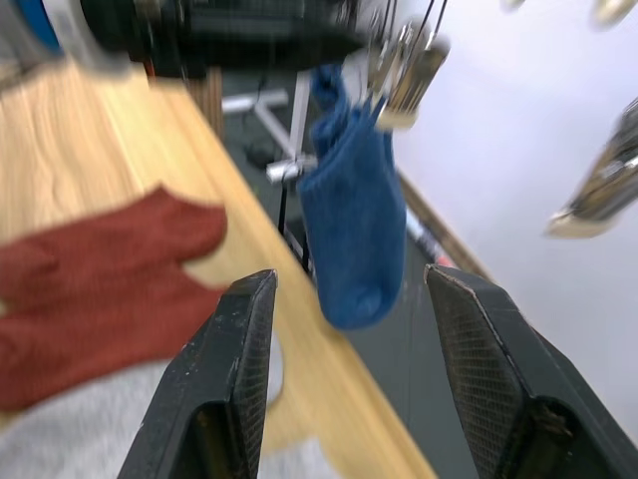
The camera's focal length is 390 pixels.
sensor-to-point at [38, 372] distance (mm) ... 257
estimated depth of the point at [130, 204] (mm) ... 366
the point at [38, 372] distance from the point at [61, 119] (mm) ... 324
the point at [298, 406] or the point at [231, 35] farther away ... point at [298, 406]
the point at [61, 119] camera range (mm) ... 453
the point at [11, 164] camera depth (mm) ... 394
